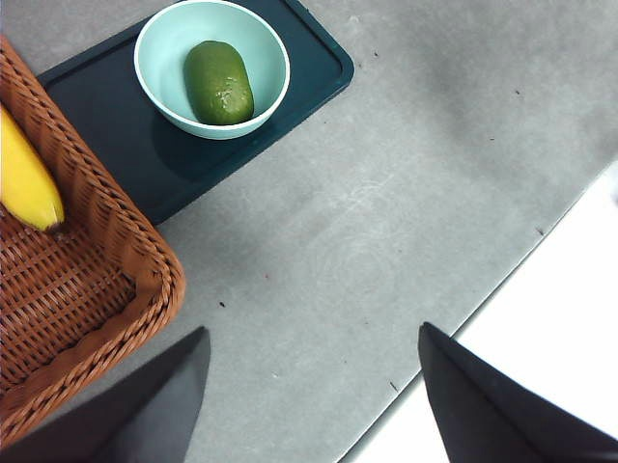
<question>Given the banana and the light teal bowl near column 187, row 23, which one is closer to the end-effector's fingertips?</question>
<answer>The banana</answer>
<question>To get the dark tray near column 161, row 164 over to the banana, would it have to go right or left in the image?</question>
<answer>Left</answer>
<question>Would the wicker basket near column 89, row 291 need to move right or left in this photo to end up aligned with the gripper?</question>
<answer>Right</answer>
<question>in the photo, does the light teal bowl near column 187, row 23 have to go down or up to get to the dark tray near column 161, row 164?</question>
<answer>Down</answer>
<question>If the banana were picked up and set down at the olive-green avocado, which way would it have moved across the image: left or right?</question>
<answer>Right</answer>
